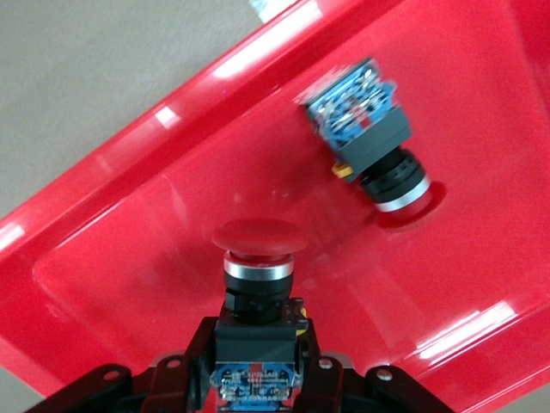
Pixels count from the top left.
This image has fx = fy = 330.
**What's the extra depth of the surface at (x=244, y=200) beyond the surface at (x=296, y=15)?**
About 1.9 inches.

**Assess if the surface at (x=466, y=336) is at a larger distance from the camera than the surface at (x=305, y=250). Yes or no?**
yes

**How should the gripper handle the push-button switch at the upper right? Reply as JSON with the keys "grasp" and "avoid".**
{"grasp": "close gently on the sides of the dark grey body", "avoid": "pressing the red cap or squeezing the blue contact block hard"}

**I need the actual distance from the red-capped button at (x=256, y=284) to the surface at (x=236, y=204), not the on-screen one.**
They're about 2.5 inches apart.

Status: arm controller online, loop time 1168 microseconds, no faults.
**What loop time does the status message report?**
1168 microseconds

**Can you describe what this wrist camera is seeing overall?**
The view looks down into a shiny red plastic tray or bin resting on a grey surface. Two push-button switches with red caps, black and silver collars and blue contact blocks are visible. One is at the black gripper at the bottom of the view, and the other is toward the upper right.

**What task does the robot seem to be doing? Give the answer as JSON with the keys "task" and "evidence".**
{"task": "probably picking up or placing push-button switches in a red container", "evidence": "one switch is between the gripper fingers and another is over the red container"}

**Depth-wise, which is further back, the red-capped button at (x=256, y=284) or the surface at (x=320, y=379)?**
the red-capped button at (x=256, y=284)

